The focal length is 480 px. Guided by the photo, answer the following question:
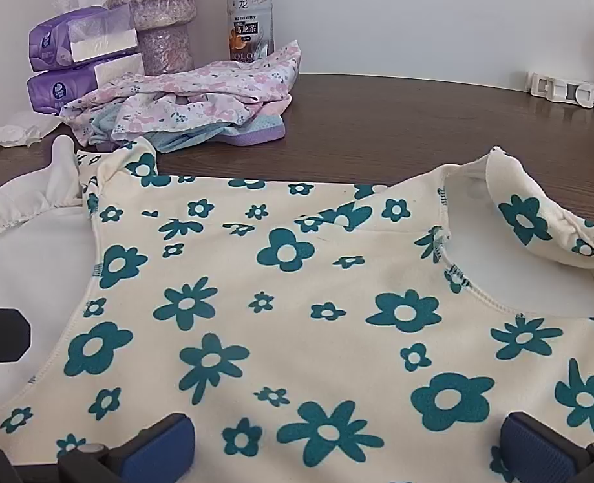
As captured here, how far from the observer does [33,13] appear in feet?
2.654

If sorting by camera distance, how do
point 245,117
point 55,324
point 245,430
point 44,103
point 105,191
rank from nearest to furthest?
point 245,430 → point 55,324 → point 105,191 → point 245,117 → point 44,103

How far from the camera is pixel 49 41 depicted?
524 mm

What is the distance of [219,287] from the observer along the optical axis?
229 mm

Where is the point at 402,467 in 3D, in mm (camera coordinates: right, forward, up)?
(32, 138, -71)

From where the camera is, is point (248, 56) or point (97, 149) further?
point (248, 56)

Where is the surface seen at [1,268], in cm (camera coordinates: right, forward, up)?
(-18.9, 26.7, -1.1)

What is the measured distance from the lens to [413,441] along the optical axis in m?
0.145

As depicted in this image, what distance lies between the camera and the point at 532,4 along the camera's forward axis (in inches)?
20.95

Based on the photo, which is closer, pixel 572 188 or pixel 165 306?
pixel 165 306

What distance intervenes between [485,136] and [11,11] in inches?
38.62

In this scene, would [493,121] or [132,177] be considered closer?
[132,177]

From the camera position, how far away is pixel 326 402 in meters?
0.165

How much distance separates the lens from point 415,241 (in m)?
0.244

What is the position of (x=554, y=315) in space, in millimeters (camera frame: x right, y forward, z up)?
(113, 190, -30)

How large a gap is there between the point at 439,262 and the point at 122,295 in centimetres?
15.4

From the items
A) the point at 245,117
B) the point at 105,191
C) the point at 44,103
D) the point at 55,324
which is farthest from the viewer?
the point at 44,103

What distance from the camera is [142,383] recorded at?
0.176 m

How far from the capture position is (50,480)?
7.2 cm

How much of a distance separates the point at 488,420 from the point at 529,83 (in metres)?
0.562

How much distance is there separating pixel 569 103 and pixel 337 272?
493mm

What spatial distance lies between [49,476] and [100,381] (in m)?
0.112

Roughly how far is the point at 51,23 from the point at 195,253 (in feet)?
1.610
